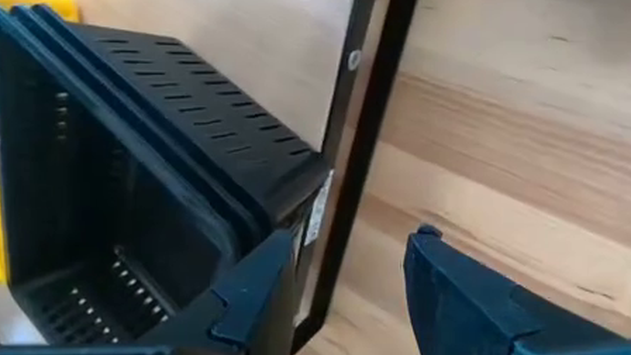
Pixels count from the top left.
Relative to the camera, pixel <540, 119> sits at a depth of 166 mm.
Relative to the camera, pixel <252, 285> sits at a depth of 75 mm.
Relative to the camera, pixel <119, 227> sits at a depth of 248 mm.
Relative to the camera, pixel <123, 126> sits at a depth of 136 mm.
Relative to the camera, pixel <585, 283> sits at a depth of 180 mm.
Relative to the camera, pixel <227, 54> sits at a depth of 178 mm.
